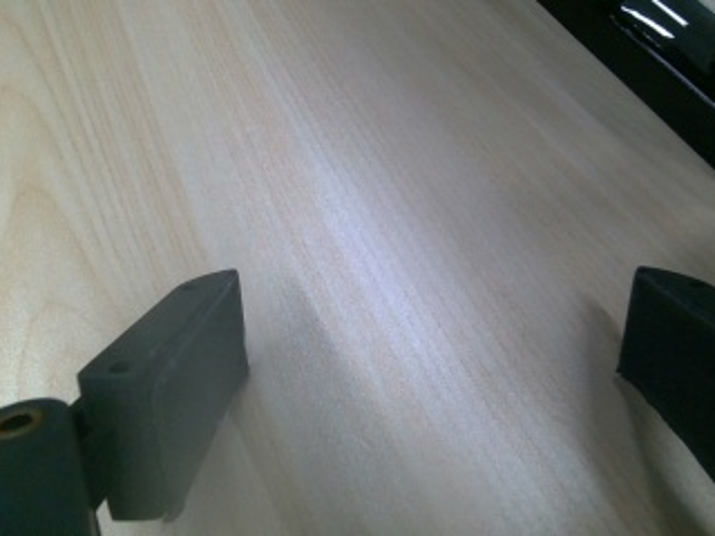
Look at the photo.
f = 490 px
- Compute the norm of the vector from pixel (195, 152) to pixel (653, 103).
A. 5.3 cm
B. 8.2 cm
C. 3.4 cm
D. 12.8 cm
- D. 12.8 cm
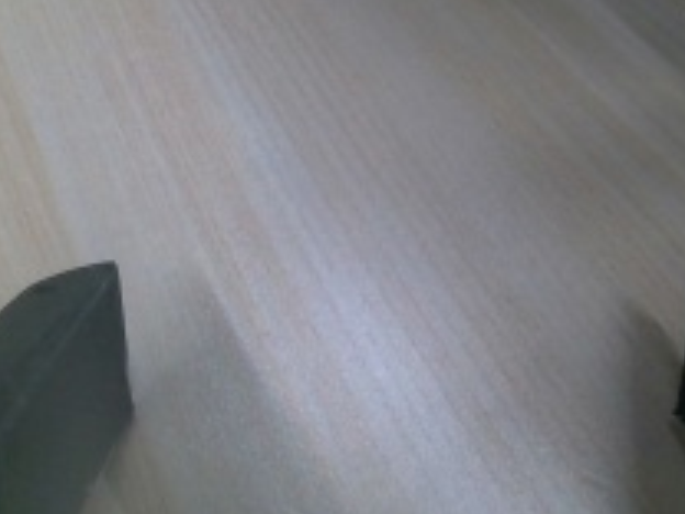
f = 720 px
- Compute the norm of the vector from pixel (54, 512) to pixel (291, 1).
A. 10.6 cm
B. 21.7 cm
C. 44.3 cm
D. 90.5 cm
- A. 10.6 cm
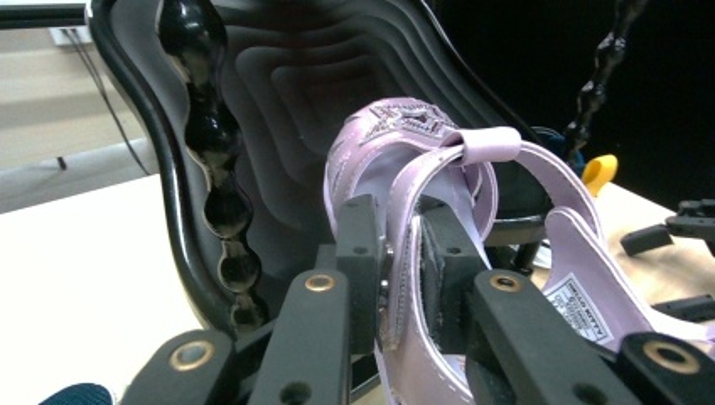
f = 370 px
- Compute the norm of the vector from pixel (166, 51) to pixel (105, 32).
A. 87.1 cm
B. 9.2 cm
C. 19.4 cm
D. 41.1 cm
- C. 19.4 cm
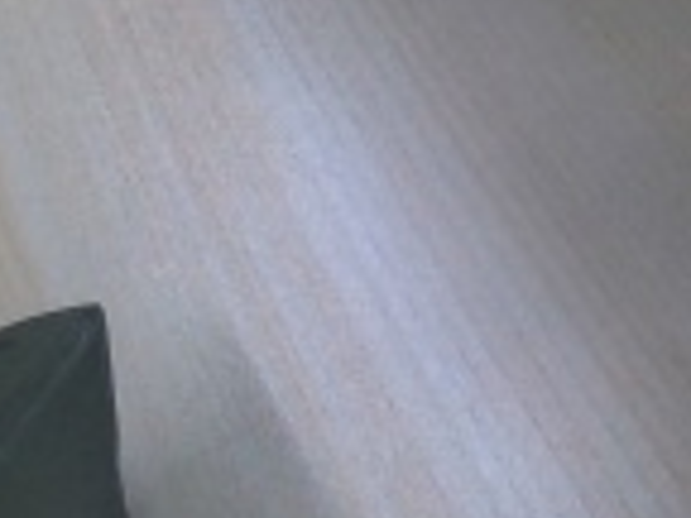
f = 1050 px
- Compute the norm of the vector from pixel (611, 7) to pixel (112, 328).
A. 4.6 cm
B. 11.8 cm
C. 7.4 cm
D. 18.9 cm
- C. 7.4 cm
